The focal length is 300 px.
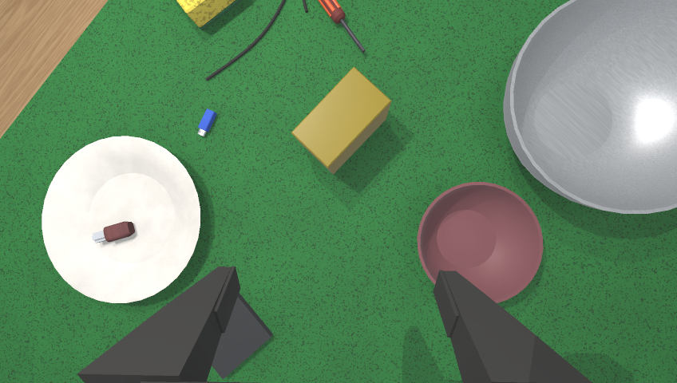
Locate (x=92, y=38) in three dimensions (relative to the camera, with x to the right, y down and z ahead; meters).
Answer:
(-0.303, -0.188, 0.369)

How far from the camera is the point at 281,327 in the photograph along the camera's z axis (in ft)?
1.11

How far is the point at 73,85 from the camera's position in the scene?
368mm

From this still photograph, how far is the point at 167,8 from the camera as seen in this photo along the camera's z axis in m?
0.36

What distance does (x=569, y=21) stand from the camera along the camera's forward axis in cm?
28.9

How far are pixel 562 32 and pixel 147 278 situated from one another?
50.8 cm

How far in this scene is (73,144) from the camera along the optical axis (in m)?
0.36

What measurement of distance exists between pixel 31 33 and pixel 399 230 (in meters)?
1.75

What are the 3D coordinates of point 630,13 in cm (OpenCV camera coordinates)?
(27.4, -16.7, 28.1)

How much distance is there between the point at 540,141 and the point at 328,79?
0.802 feet

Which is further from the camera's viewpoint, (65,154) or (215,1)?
(65,154)

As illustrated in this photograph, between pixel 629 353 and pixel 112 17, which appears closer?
pixel 629 353

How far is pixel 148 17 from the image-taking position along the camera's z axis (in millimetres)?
366

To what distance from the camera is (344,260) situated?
0.34 meters

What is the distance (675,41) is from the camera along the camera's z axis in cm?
28.2

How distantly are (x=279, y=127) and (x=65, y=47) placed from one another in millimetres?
1448

